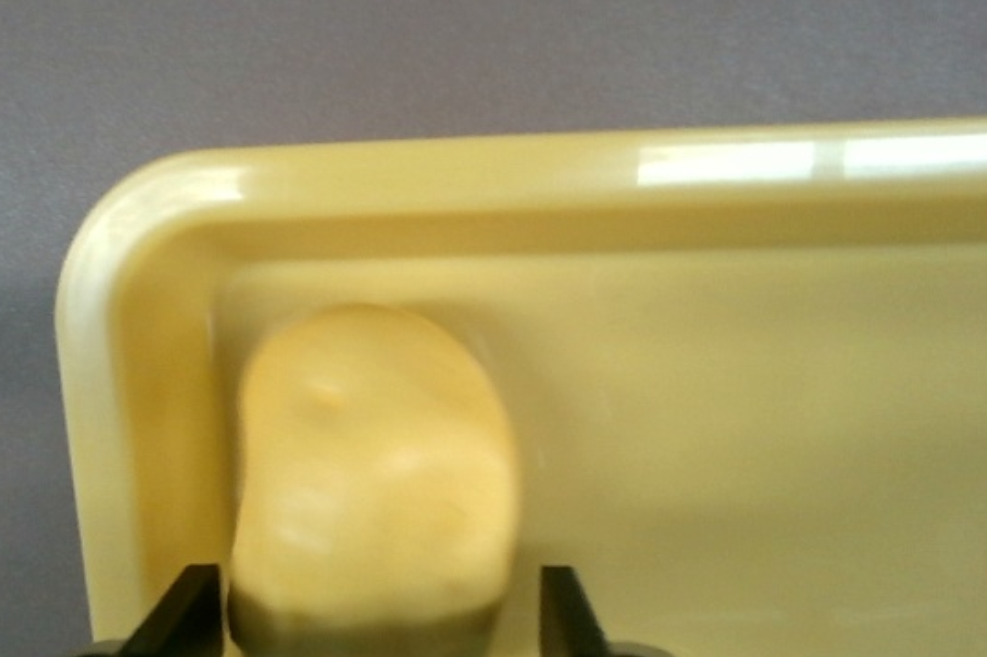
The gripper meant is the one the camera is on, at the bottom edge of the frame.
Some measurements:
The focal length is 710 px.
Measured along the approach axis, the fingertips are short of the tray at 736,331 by 0.022 m.
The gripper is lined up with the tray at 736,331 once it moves 0.089 m to the right and 0.067 m up.
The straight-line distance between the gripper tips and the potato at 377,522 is 0.039 m.
